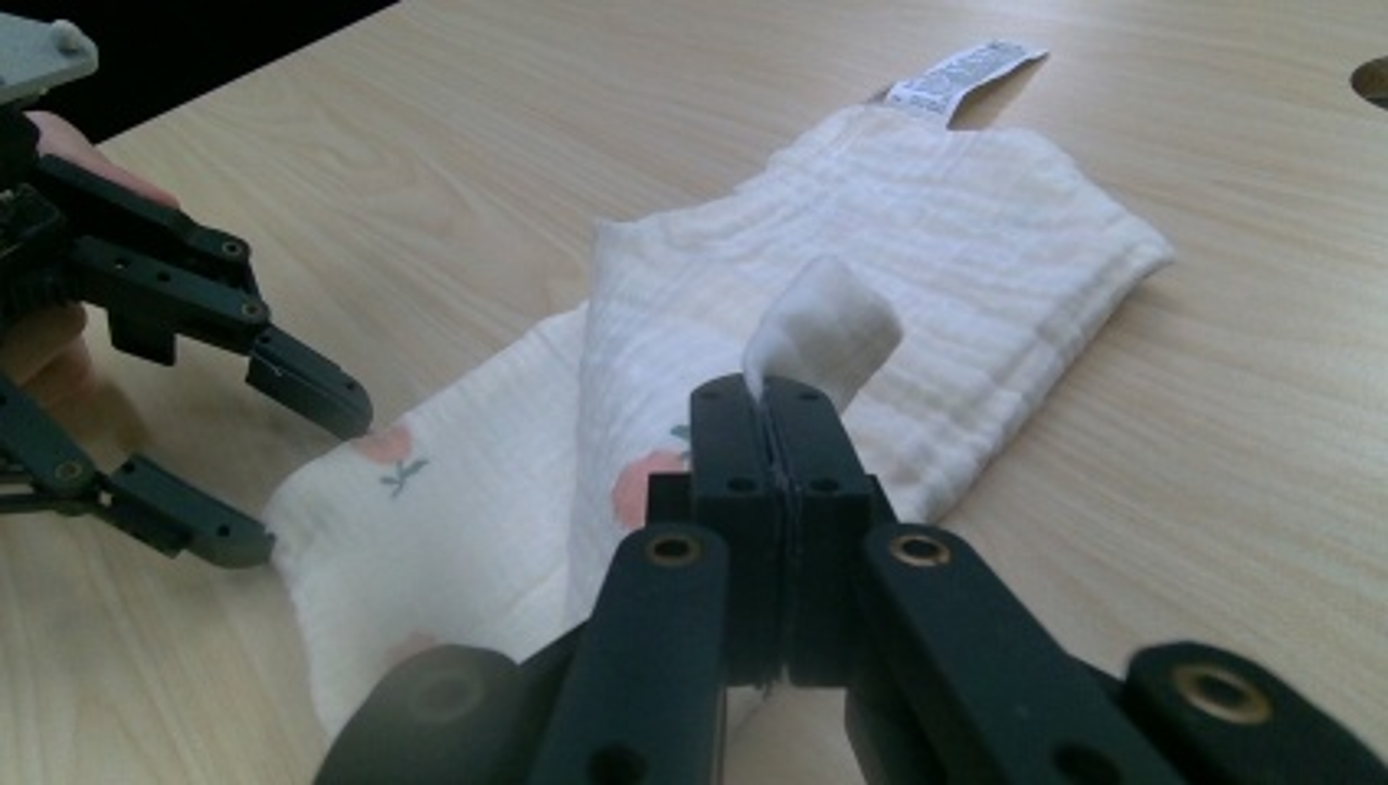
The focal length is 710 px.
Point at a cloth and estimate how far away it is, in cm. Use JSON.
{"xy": [918, 230], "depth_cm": 23.9}
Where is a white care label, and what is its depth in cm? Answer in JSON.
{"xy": [928, 93], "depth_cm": 29.7}
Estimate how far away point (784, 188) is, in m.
0.268
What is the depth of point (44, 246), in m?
0.182
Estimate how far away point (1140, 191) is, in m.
0.246
